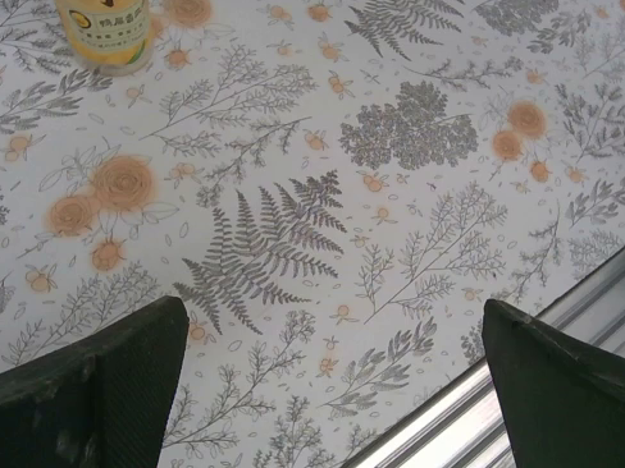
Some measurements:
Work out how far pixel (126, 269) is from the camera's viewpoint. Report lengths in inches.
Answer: Estimated at 13.9 inches.
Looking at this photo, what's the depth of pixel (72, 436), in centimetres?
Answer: About 8.9 centimetres.
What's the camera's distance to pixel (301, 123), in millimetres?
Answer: 422 millimetres from the camera.
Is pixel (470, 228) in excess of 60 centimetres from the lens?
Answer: no
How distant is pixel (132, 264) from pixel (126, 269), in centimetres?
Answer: Estimated: 0.6 centimetres.
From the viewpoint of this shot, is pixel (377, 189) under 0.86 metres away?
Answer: yes
